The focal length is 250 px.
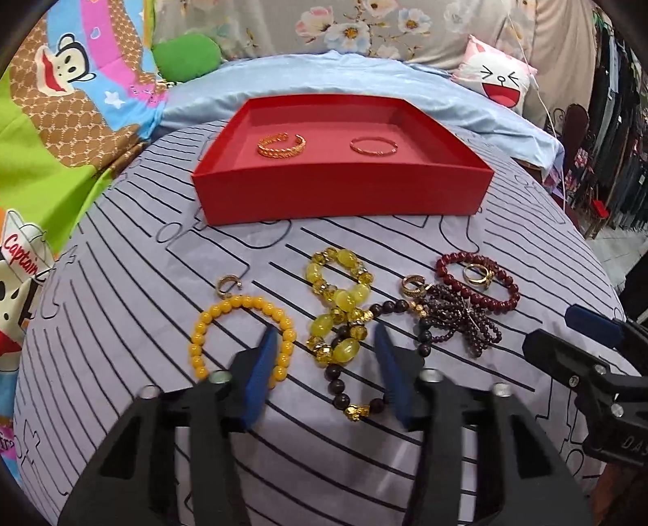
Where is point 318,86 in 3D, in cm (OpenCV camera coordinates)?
(-1.0, -36.2, 42.2)

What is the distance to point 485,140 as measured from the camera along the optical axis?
1.248 ft

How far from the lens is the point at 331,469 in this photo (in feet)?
0.289

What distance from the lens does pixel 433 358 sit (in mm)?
125

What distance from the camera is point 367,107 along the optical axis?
32.7 cm

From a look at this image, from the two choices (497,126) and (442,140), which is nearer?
(442,140)

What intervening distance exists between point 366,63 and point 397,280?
109.0 centimetres

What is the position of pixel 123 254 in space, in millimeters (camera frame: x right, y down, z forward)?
(-177, -7, 170)

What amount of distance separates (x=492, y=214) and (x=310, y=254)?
0.189 metres

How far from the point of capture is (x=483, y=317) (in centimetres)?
12.7

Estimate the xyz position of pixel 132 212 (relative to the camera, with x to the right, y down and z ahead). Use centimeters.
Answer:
(-20.7, -5.5, 20.8)

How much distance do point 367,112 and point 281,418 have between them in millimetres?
394

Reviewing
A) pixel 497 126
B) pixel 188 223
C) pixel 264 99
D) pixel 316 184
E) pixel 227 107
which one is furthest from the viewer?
pixel 497 126

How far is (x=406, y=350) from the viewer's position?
9.6cm

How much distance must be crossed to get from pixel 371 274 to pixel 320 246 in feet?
0.139

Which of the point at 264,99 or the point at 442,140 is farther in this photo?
the point at 264,99

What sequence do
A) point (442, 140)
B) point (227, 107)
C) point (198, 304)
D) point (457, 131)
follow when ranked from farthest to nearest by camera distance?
point (227, 107)
point (457, 131)
point (442, 140)
point (198, 304)

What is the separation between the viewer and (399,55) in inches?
35.51

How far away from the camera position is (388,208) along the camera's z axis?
0.627 ft

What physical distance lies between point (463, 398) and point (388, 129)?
367 mm

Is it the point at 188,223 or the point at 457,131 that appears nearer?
the point at 188,223

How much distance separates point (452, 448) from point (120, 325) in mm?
195

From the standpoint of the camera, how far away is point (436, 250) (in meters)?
0.177
